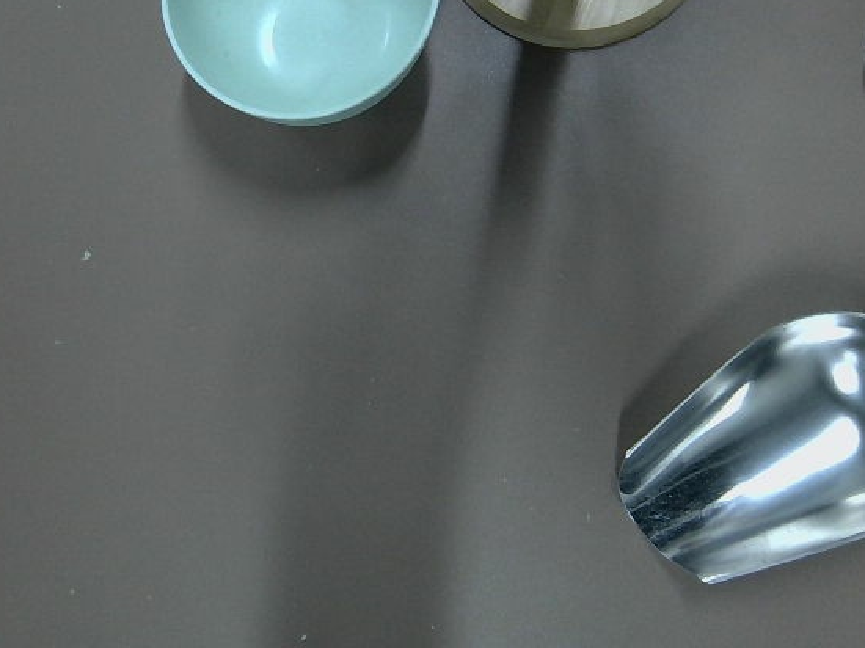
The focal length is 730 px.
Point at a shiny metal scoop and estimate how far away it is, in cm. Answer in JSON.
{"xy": [777, 466], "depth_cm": 33.1}
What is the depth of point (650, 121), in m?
0.375
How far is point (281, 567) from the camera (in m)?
0.364
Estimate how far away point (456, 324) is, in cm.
37.1
